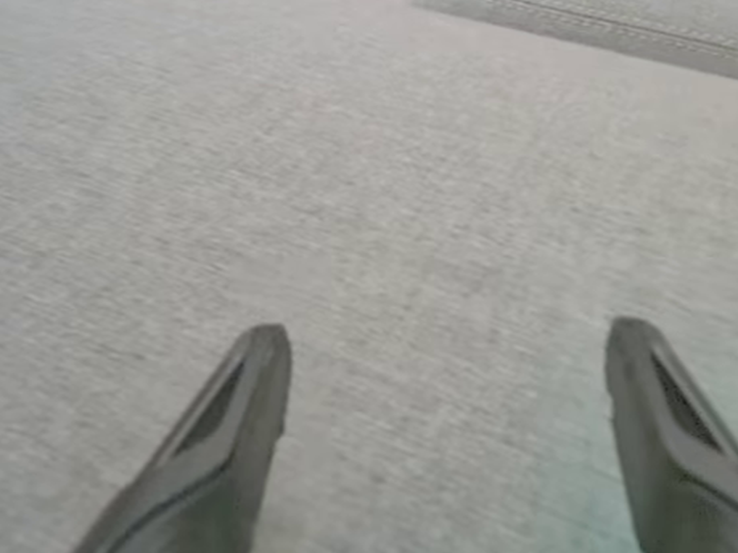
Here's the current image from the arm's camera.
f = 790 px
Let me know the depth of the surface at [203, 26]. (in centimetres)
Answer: Measured from the camera, the surface at [203, 26] is 23.5 centimetres away.
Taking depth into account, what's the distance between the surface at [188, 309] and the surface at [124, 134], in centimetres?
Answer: Measured in 3D, the distance from the surface at [188, 309] to the surface at [124, 134] is 6.3 centimetres.
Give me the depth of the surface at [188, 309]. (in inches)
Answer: From the lens, the surface at [188, 309] is about 5.3 inches away.
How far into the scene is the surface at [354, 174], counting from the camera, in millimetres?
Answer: Measured from the camera, the surface at [354, 174] is 171 millimetres away.
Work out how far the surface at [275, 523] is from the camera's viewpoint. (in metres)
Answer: Seen from the camera, the surface at [275, 523] lies at a depth of 0.105 metres.
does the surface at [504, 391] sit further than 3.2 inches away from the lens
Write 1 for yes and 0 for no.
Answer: 1
